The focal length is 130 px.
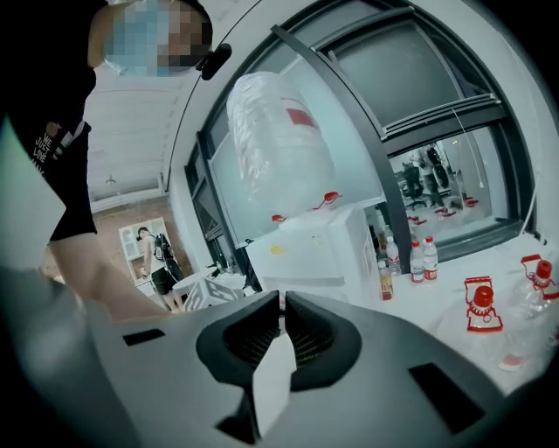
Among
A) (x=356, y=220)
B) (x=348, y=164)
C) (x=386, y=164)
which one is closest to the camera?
(x=356, y=220)

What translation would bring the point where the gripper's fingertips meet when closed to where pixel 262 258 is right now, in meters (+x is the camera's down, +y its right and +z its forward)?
(0.039, -0.046, 0.252)

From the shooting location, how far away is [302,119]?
31.5 cm

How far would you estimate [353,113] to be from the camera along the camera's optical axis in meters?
0.56

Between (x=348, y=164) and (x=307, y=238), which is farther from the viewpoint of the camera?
(x=348, y=164)

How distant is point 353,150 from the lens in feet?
2.28

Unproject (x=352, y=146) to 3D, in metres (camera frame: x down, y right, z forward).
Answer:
(-0.490, 0.439, 0.689)

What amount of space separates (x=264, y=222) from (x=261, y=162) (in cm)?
109.8

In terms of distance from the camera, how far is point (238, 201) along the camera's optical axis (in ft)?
5.20

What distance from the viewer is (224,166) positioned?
5.259 feet

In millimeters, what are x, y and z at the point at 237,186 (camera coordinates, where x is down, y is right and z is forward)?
(-477, -546, 1537)

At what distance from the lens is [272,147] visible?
11.85 inches

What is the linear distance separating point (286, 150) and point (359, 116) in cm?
65.0

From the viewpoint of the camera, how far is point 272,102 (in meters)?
0.29

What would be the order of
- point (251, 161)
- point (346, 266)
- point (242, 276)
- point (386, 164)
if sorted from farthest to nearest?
point (242, 276), point (386, 164), point (251, 161), point (346, 266)

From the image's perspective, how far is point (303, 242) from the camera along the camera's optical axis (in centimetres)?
25.9

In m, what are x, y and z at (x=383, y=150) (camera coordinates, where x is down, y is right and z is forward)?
(-0.395, 0.534, 0.531)

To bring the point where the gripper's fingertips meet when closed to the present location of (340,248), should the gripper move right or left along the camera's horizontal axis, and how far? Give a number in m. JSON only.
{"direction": "right", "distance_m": 0.109}

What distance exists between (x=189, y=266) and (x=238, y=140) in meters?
3.74

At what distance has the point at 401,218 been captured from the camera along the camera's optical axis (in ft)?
1.84

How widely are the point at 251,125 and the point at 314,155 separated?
199 mm

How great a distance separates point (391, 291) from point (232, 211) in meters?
1.81

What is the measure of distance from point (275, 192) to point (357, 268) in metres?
0.25

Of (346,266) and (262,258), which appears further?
(262,258)

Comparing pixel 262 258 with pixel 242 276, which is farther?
pixel 242 276

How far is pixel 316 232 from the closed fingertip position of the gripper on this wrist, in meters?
0.15

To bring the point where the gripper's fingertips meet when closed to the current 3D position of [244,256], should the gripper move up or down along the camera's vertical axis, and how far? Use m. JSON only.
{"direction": "down", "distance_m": 0.421}
